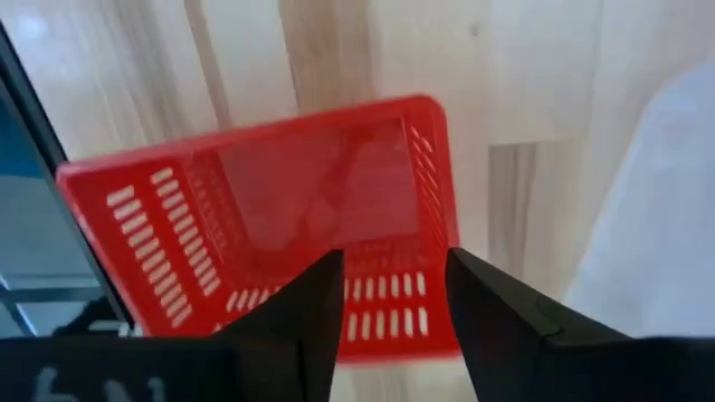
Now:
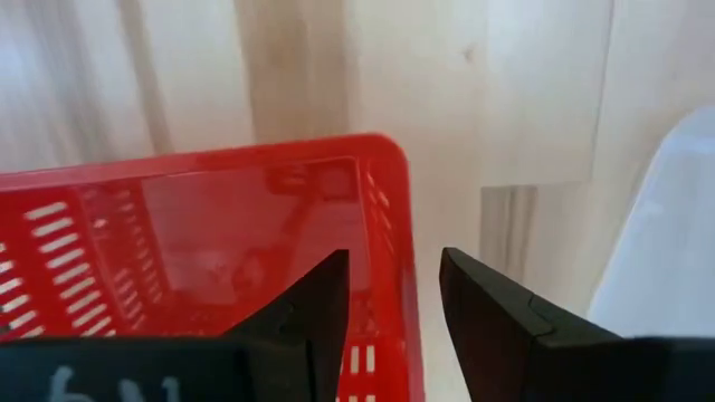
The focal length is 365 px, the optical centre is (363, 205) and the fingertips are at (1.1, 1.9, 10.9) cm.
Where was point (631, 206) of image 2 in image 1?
[621, 163]
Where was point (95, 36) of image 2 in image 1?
[169, 33]
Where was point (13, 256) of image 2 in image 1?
[145, 213]
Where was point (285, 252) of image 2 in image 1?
[337, 200]
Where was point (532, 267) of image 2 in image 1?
[533, 215]
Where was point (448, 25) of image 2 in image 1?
[456, 5]
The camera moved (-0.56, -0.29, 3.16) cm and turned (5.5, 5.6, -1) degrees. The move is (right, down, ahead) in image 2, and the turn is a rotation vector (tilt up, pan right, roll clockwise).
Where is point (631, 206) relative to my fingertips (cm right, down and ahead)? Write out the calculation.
Same point in image 1: (621, 163)
Lens distortion: small
Corrected for the turn = (621, 163) rotated by (-5.5, -5.6, 1) degrees = (570, 204)
Shift in x = 570 - 631 = -61 px
Pixels from centre = 570 - 363 = 207 px
Depth = (focal length * move right - pixels from centre * move ahead) / shift = (365 * (-0.56) - 207 * 3.16) / (-61) = (-204.4 - 654.12) / (-61) = -858.52 / (-61) = 14.1 cm
Right of the camera ≈ 10.5 cm
Down from the camera ≈ 0.0 cm
Offset = (right, down, depth) - fingertips = (10.5, 0.0, 14.1) - (1.1, 1.9, 10.9) = (9.4, -1.9, 3.2) cm
Between the fingers? no
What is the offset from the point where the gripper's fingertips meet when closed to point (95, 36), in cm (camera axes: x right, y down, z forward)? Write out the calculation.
Same point in image 1: (169, 33)
Lens distortion: small
Corrected for the turn = (169, 33) rotated by (-5.5, -5.6, 1) degrees = (133, 62)
Shift in x = 133 - 95 = 38 px
Pixels from centre = 133 - 363 = -230 px
Depth = (focal length * move right - pixels from centre * move ahead) / shift = (365 * (-0.56) - (-230) * 3.16) / 38 = (-204.4 - (-726.8)) / 38 = 522.4 / 38 = 13.7 cm
Right of the camera ≈ -10.2 cm
Down from the camera ≈ -6.5 cm
Offset = (right, down, depth) - fingertips = (-10.2, -6.5, 13.7) - (1.1, 1.9, 10.9) = (-11.3, -8.4, 2.8) cm
Between the fingers? no
